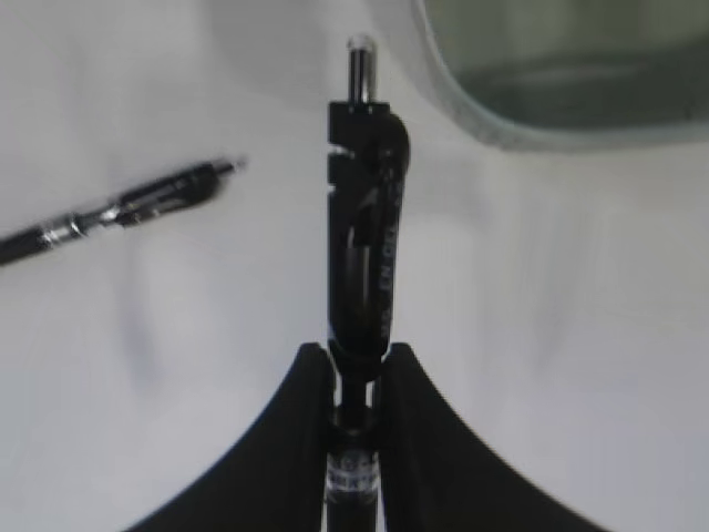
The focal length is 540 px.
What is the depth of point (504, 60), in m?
0.230
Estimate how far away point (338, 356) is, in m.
0.110
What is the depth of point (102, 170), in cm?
25.3
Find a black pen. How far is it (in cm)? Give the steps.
Location: (191, 187)
Edges: (117, 196), (128, 227)
Span in the image = √((128 - 117)² + (227 - 196)²) = 33 px
Physical span ≈ 1.4 cm
Depth = focal length · physical span / span in the image = 540 · 1.4 / 33 = 22.9 cm
